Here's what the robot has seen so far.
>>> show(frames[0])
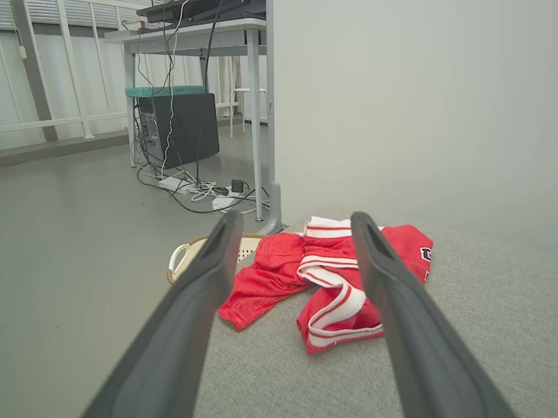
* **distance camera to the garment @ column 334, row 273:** 29.4 centimetres.
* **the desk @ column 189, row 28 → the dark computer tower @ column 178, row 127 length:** 86.7 centimetres.
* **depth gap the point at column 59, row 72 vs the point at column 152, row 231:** 88.6 centimetres.
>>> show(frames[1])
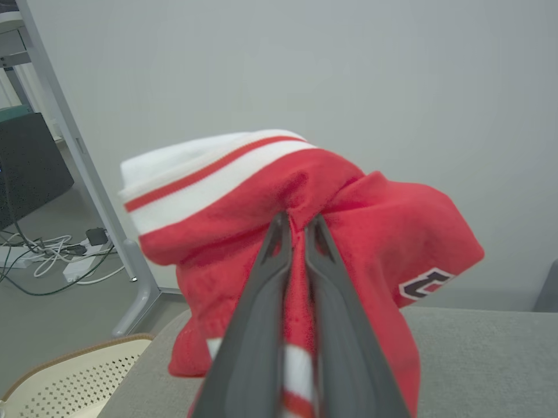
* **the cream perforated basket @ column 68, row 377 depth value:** 58.4 centimetres.
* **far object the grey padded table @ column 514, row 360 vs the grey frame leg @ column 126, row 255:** The grey frame leg.
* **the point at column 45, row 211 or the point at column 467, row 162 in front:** The point at column 467, row 162.
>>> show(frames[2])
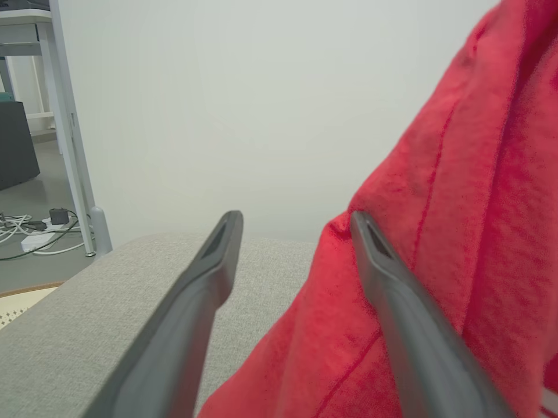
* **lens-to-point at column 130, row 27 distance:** 64.7 centimetres.
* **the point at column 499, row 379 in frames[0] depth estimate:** 21.0 centimetres.
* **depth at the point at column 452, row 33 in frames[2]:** 51.6 centimetres.
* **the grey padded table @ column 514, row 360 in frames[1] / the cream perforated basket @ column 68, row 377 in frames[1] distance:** 74.5 centimetres.
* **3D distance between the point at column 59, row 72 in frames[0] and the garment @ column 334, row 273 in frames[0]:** 270.6 centimetres.
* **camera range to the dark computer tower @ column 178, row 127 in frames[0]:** 189.9 centimetres.
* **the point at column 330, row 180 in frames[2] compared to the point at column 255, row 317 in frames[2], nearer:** The point at column 255, row 317 in frames[2].
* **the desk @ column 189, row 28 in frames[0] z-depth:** 110.7 centimetres.
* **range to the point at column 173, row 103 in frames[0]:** 182.4 centimetres.
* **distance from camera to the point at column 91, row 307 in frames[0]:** 88.0 centimetres.
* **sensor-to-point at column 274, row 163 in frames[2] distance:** 70.0 centimetres.
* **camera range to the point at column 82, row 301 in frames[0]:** 90.1 centimetres.
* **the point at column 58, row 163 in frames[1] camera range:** 164.3 centimetres.
